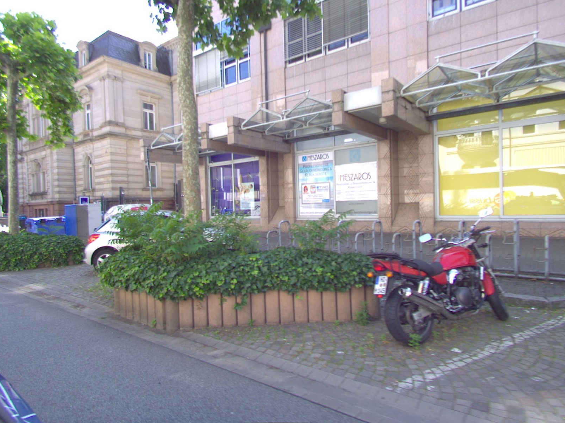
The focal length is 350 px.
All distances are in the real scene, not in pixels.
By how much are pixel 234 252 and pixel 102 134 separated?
2537 centimetres

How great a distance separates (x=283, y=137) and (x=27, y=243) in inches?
356

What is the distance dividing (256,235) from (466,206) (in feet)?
27.5

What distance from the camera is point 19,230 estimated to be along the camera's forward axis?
1111 centimetres

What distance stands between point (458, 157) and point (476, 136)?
778 millimetres

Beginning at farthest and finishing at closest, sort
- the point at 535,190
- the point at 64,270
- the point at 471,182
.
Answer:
the point at 471,182 > the point at 535,190 > the point at 64,270

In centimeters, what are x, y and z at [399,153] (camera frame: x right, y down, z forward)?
(413, -199, 1241)

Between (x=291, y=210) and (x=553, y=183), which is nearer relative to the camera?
(x=553, y=183)

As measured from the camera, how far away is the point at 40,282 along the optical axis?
786 centimetres

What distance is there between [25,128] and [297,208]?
982 centimetres

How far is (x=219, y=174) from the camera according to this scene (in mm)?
17990

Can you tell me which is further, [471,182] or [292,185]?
[292,185]

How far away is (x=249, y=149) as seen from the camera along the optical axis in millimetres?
14316

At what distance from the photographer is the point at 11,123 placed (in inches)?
430

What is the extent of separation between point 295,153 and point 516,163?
756 centimetres

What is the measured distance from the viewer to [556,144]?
32.4 ft

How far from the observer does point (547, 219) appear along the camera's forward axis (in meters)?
9.52

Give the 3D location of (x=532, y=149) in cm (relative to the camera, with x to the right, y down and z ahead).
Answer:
(719, -173, 1019)

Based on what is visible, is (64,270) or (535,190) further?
(535,190)

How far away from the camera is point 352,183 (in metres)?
12.9

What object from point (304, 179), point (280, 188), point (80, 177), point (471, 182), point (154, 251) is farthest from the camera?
point (80, 177)

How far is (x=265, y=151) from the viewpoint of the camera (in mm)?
15098

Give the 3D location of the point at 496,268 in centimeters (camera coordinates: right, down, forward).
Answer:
(260, 67, 430)
